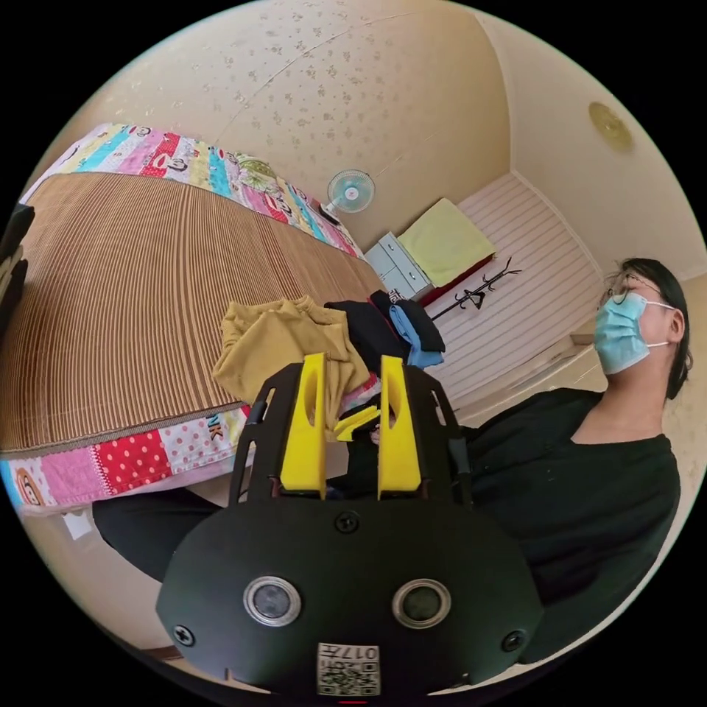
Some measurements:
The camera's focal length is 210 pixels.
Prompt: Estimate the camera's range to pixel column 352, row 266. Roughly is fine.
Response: 140 cm

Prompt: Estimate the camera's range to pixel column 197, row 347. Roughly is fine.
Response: 36 cm

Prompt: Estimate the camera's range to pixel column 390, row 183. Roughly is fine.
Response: 189 cm

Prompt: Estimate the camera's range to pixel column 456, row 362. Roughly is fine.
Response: 292 cm

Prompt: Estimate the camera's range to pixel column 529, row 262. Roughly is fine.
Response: 211 cm

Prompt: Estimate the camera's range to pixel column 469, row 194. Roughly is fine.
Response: 235 cm

